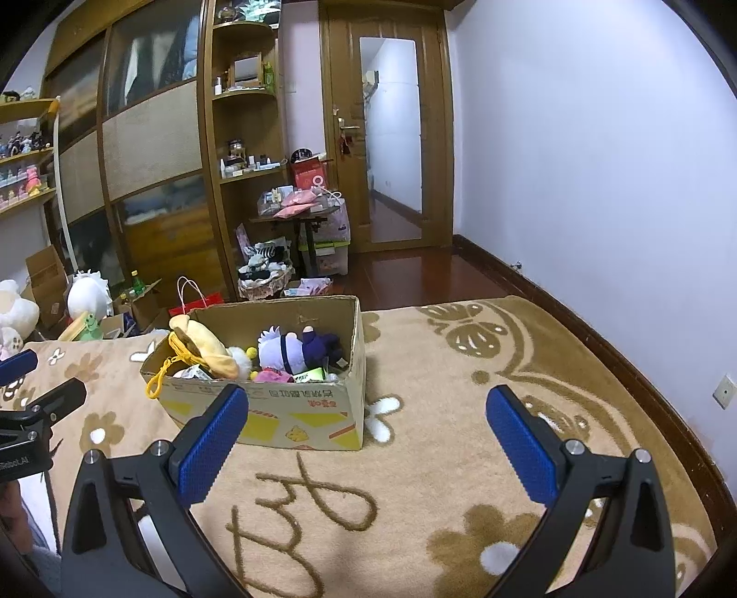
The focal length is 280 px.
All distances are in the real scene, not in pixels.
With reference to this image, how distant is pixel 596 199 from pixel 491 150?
33.39 inches

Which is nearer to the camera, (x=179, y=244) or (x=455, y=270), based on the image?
(x=179, y=244)

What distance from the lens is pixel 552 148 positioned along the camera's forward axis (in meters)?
0.966

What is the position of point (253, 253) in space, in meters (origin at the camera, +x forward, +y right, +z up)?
(1.396, -0.599, 0.275)

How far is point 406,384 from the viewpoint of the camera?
1.149ft

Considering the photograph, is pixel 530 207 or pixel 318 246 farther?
pixel 318 246

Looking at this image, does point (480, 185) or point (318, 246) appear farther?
point (480, 185)

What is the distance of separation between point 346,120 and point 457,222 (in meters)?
1.135

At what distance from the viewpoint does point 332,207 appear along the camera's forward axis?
4.253ft

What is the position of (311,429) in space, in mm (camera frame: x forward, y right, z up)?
(254, -55, -121)

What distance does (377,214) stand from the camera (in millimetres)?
2020

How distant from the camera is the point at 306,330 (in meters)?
0.356

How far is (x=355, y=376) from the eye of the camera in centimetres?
25.1

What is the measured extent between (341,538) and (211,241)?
4.835 feet

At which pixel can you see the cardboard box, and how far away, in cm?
(304, 414), 24.1 cm

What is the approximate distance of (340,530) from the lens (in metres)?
0.193

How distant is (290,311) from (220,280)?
4.167 feet

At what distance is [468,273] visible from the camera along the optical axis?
5.793 ft
